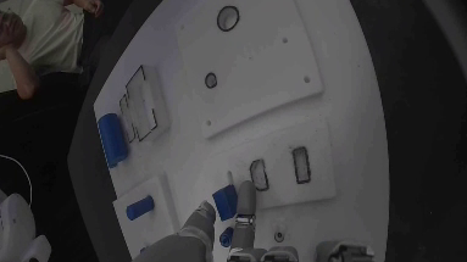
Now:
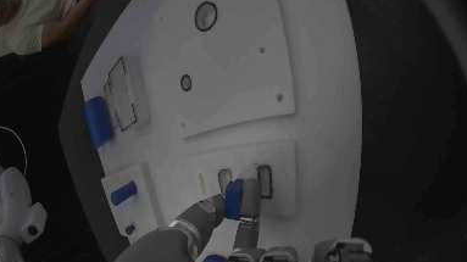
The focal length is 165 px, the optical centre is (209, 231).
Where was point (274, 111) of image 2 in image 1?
[303, 93]
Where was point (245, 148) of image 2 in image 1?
[278, 133]
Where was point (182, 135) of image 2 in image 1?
[208, 133]
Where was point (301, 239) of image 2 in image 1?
[341, 224]
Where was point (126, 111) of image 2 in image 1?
[144, 122]
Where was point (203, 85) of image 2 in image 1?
[229, 80]
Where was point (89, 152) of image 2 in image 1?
[100, 178]
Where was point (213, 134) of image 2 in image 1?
[241, 128]
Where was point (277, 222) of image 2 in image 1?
[315, 210]
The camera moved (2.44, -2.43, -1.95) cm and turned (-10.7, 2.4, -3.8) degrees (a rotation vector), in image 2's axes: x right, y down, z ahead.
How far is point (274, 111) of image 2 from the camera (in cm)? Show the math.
Match in image 1: (303, 93)
Lens distortion: too large to triangulate
Depth ≈ 9.6 cm
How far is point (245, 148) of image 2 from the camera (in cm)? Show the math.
Match in image 1: (278, 133)
Lens distortion: too large to triangulate
Depth ≈ 11.9 cm
